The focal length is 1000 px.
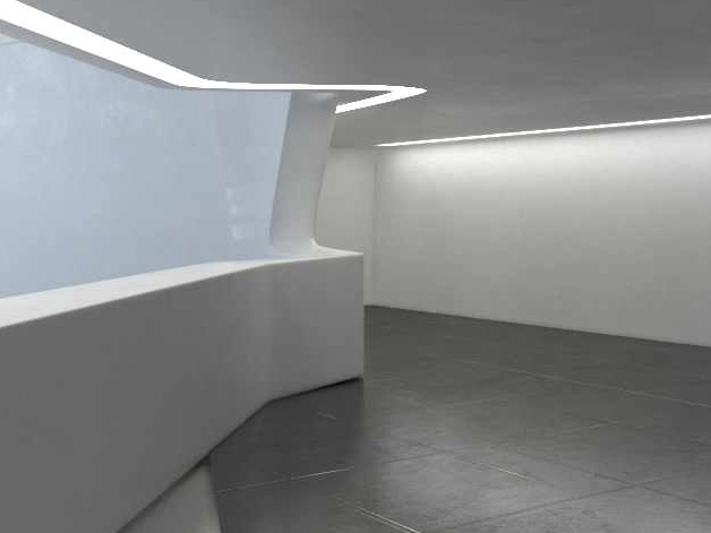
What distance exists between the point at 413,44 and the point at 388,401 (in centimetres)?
480

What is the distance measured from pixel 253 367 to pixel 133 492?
386 cm

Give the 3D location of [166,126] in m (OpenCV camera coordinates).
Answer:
(-3.48, -2.59, 18.32)

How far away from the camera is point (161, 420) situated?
8.27 m

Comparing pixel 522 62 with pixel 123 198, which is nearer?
pixel 522 62

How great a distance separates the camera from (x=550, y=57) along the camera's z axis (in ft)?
33.8

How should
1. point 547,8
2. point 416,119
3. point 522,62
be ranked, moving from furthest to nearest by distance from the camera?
point 416,119
point 522,62
point 547,8

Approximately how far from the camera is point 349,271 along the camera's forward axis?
13664 millimetres

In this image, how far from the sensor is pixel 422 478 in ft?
29.0

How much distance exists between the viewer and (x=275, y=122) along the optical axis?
48.7ft

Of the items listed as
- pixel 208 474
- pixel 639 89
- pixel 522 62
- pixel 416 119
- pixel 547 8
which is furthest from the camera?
pixel 416 119

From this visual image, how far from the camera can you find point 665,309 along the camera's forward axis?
18030mm

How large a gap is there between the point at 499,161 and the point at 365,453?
12.5 metres

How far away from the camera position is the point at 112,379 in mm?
7184

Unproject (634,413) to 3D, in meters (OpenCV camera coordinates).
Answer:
(3.17, 1.67, 11.66)

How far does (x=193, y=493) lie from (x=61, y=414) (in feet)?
8.40

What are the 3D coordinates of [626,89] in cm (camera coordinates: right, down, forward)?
(349, -227, 1290)

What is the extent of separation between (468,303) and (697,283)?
5755 mm

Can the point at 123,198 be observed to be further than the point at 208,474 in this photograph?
Yes

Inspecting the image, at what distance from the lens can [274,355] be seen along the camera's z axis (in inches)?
486

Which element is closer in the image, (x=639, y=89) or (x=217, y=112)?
(x=639, y=89)

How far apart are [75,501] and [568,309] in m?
14.5

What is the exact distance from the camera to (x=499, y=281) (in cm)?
2128
